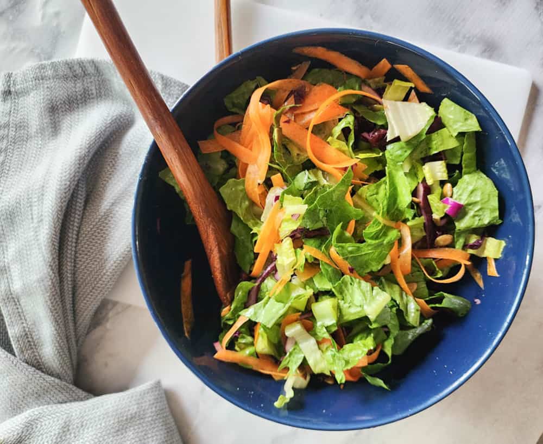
Could you estimate how far the chopped romaine lettuce near 476,201 is from the camera, in inches?
21.0
Please report the distance between the lens and the shredded red cabbage near 426,212. Report lengths in inches.
21.3
I need the actual distance from the blue ceramic bowl near 431,350 to the chopped romaine lettuce near 476,201, not the on-screen one. Report lengths in inches.
4.0
what depth is the blue ceramic bowl at
Report lengths in inches.
22.0
Distance between the green leafy vegetable near 332,206 and the shredded red cabbage near 426,212 please
Report lengths in inches.
2.5
From the camera, how far is the green leafy vegetable near 332,206, in inches?
20.8
